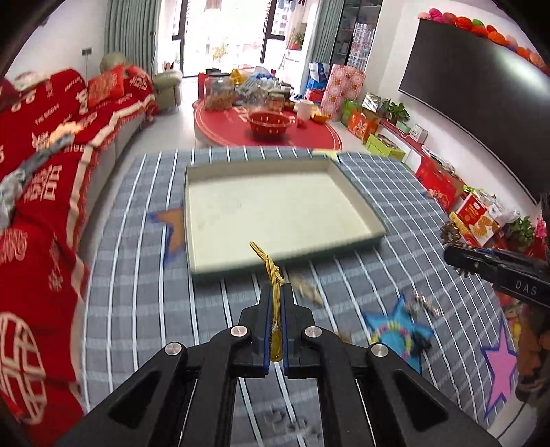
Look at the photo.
Relative to the camera, the blue checked tablecloth near (138, 309) sits at a depth of 20.4 centimetres.
Relative to the camera, pixel (168, 275) sits at a depth of 24.1 centimetres.
Relative to the camera, pixel (139, 181) sits at a depth of 34.7 centimetres.
Relative to the camera, pixel (328, 322) sits at a depth of 23.4 centimetres.
